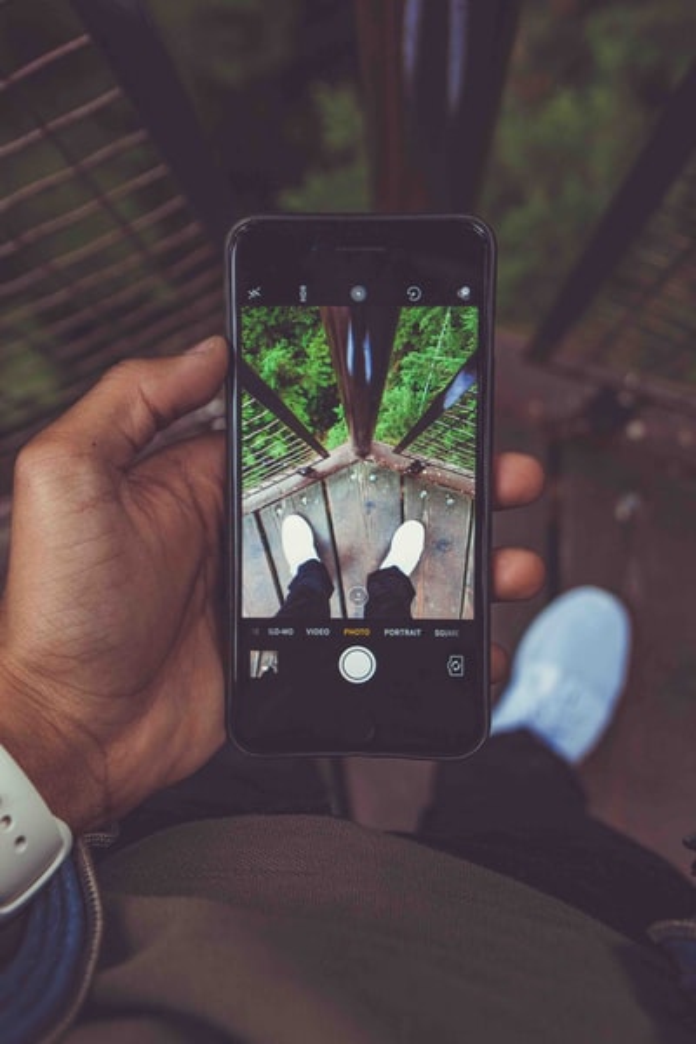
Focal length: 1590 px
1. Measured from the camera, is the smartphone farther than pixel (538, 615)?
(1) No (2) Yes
1
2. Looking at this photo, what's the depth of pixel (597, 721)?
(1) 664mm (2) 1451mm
1
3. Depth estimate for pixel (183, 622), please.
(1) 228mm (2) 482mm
2
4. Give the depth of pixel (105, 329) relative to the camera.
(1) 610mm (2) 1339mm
1
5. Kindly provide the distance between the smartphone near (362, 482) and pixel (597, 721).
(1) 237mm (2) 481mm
1
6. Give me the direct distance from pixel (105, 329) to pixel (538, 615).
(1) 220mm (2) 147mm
1
